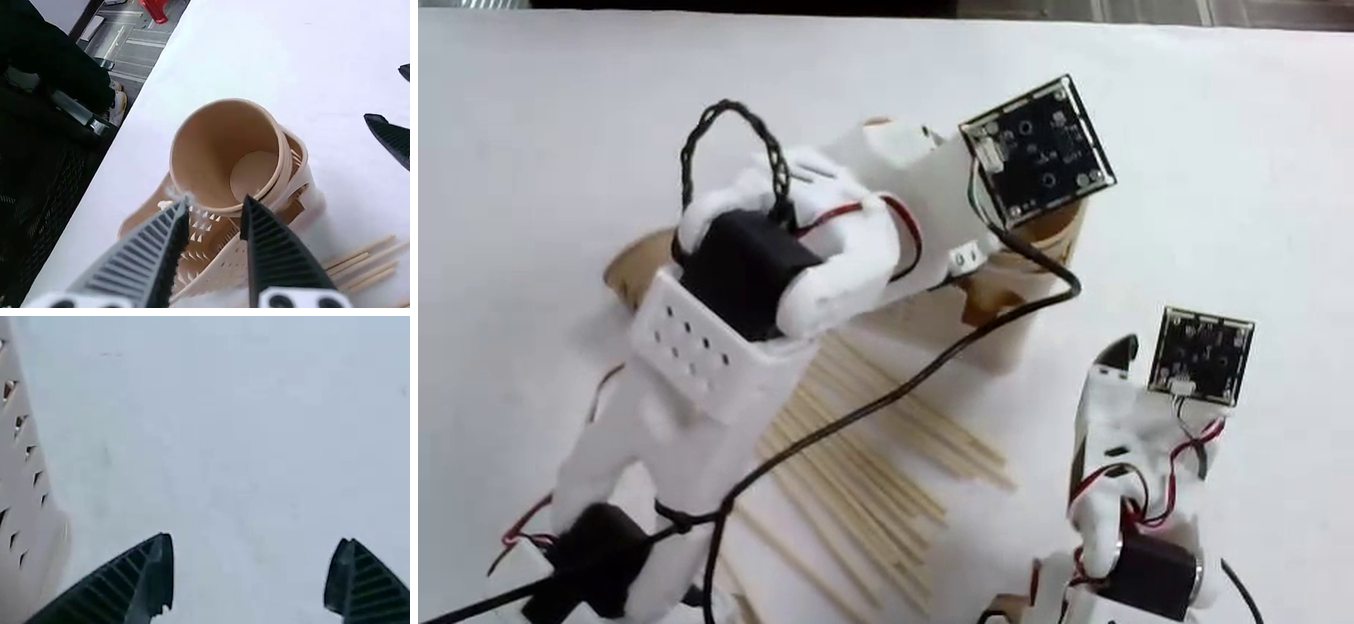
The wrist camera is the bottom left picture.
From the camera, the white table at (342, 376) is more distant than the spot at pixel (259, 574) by 8.0 centimetres.
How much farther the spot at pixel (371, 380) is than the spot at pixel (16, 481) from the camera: 15.0 centimetres.
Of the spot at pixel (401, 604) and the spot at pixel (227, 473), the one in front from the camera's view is the spot at pixel (401, 604).
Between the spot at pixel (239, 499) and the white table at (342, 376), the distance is 11.5 centimetres.
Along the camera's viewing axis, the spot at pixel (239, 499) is 25.8 centimetres out.
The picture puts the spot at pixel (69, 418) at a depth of 28.2 centimetres.
